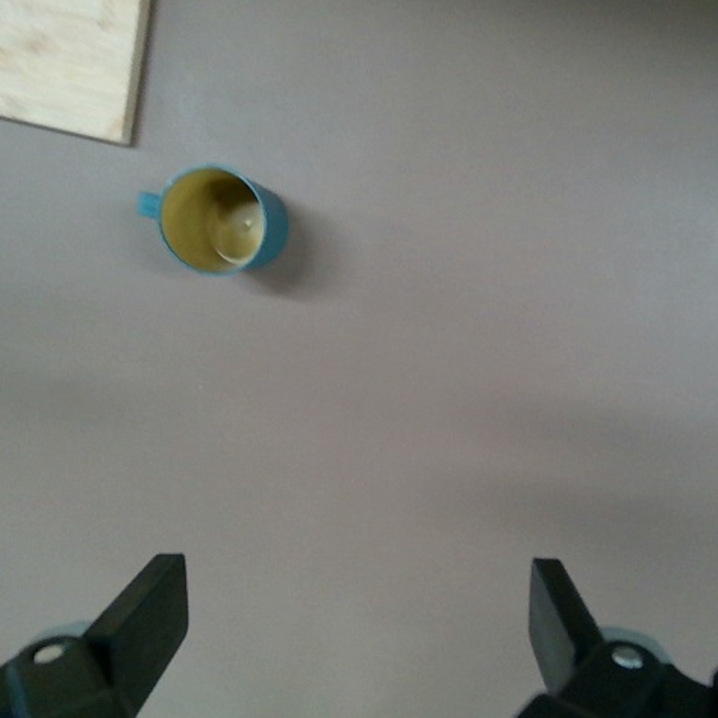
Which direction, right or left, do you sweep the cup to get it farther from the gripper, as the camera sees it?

left

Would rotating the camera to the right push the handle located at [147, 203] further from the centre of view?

yes

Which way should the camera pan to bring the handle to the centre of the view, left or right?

left

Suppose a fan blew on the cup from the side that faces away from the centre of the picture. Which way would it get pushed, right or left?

right

